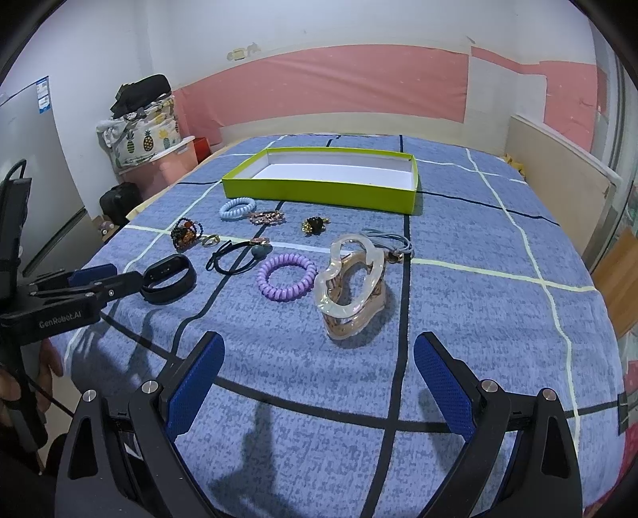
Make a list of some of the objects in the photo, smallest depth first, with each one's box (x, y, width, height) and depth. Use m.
1. clear plastic hair claw: [313, 233, 73, 107], 0.155 m
2. purple spiral hair tie: [257, 253, 60, 49], 0.198 m
3. black wristband: [140, 254, 57, 50], 0.227 m
4. black hair tie: [206, 238, 66, 38], 0.238 m
5. gold ring: [202, 234, 19, 13], 0.273 m
6. light blue spiral hair tie: [219, 197, 37, 23], 0.326 m
7. pink plastic storage bin: [120, 136, 78, 64], 1.201 m

